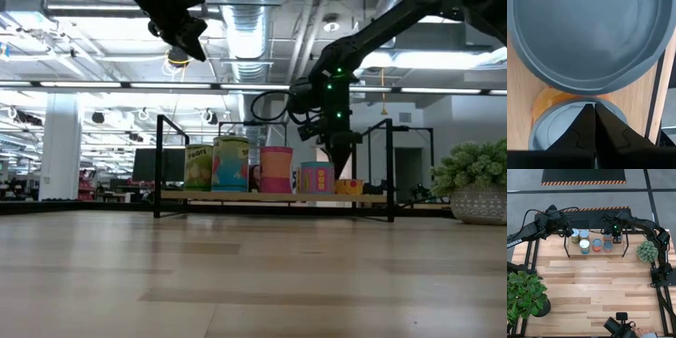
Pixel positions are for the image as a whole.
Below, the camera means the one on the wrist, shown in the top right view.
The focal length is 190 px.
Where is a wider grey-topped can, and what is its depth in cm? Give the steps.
Location: (589, 28)
Edge pixels: (510, 34), (672, 34)
Apparent size = 672 − 510 = 162 px
Real size ≈ 6.4 cm
Depth = focal length × real size ÷ apparent size = 190 × 6.4 ÷ 162 = 7.5 cm
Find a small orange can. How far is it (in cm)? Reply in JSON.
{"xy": [560, 127], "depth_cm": 11.4}
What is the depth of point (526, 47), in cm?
7.2
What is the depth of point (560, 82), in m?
0.079
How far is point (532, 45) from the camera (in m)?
0.074
